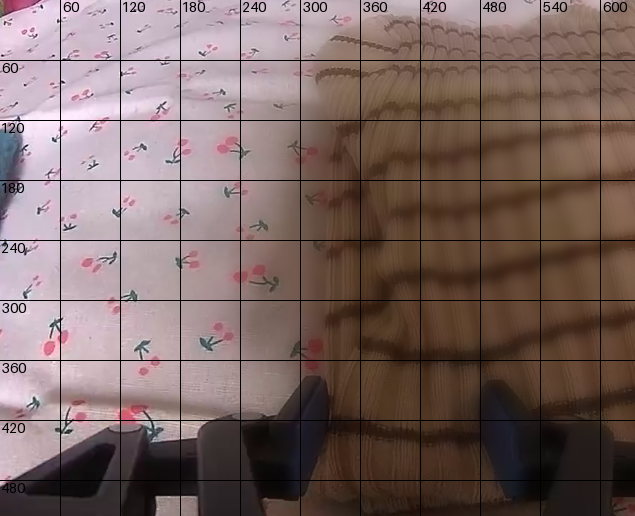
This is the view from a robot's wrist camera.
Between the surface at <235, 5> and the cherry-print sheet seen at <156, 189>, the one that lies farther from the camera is the surface at <235, 5>.
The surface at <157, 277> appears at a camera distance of 23 cm.
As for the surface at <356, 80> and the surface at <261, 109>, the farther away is the surface at <261, 109>.
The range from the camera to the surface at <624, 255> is 16 cm.
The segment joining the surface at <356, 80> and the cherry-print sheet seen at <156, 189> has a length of 11 cm.
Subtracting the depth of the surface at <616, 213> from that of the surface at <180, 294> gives 6 cm.
